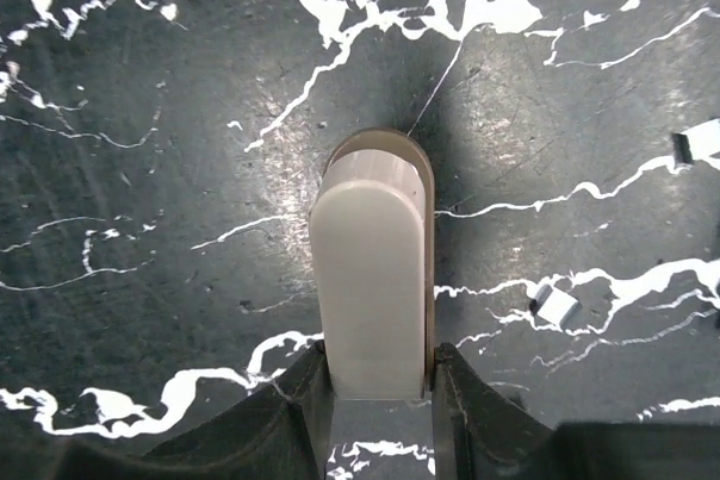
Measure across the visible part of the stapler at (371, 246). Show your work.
Actual size ≈ 6.6 cm
Edges: (371, 129), (371, 399)
Apparent size = 399 - 129 = 270 px
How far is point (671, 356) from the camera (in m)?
0.183
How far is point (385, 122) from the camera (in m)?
0.158
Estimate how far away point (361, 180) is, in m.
0.091
